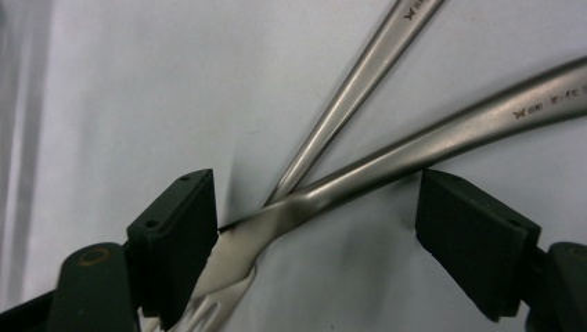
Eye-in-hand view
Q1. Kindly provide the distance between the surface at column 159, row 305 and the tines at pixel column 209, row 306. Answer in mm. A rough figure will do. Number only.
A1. 55

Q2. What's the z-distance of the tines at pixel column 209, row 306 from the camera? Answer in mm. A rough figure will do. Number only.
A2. 115

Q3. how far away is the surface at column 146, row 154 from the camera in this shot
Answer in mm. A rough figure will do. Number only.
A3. 114

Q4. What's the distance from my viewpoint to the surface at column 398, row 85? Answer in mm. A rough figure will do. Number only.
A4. 100

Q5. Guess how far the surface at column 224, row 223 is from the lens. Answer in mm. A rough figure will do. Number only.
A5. 113

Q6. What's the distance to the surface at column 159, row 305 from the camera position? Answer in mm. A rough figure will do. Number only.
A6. 66

